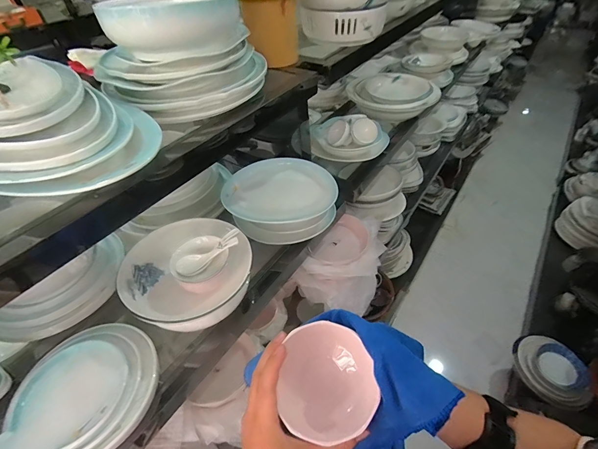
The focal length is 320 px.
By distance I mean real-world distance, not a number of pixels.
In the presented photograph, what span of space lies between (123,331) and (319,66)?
0.763 m

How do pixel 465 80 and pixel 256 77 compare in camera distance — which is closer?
pixel 256 77

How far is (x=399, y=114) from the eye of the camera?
1285mm

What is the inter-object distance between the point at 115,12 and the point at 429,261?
212.7 centimetres

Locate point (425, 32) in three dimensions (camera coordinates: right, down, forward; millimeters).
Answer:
(766, -1160, 1916)

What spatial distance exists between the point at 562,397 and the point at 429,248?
1108 millimetres

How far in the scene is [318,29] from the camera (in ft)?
2.961

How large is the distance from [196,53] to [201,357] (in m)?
0.666

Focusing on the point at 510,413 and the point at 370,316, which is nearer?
the point at 510,413

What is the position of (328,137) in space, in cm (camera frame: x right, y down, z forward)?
(10.4, -30.2, 109.5)

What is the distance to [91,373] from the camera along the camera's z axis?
1.908 feet

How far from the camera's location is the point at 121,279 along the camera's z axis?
64.1 cm

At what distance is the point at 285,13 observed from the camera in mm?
729

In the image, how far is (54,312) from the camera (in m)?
0.709

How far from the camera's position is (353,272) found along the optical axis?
0.924 m

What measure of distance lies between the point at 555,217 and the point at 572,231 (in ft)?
0.712

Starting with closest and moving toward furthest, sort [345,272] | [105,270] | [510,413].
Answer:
[510,413]
[105,270]
[345,272]

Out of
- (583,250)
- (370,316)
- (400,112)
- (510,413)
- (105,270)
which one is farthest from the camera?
(583,250)

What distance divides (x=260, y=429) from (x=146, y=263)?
505 mm

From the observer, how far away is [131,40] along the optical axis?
541 millimetres

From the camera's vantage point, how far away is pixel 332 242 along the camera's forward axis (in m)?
1.024

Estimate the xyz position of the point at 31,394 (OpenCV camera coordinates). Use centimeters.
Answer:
(-46.8, 29.7, 55.5)

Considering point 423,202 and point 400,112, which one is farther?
point 423,202
